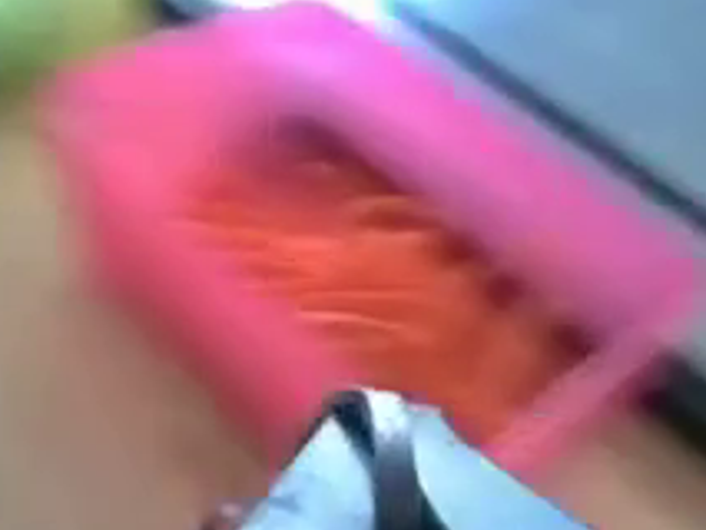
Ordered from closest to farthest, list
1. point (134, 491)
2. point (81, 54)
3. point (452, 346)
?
point (134, 491) → point (452, 346) → point (81, 54)

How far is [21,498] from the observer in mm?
304

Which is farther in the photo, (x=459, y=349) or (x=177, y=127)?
(x=177, y=127)

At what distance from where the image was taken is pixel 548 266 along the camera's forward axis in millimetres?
370

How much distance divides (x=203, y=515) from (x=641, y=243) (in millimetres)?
158

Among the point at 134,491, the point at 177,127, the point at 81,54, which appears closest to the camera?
the point at 134,491

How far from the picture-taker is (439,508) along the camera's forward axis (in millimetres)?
82

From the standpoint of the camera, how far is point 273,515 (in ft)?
0.257

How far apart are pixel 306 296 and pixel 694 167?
1.824 metres

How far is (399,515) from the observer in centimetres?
8.3

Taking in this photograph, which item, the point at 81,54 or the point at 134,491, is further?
the point at 81,54

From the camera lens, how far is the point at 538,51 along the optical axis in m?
2.245

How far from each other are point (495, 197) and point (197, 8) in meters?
0.176

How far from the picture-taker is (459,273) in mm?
378

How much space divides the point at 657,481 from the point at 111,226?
0.193 m

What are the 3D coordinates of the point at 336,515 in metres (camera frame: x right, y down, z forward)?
(-0.001, 0.018, 0.079)

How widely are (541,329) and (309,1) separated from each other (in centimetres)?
14.7

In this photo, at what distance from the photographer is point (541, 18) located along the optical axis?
2.339m

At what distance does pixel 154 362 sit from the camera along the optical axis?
349mm

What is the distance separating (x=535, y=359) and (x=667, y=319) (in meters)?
0.058

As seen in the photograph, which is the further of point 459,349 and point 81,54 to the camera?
point 81,54

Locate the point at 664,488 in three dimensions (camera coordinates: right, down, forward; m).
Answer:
(0.100, 0.072, 0.353)

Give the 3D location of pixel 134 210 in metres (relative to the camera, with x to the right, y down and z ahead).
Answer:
(-0.065, -0.016, 0.315)
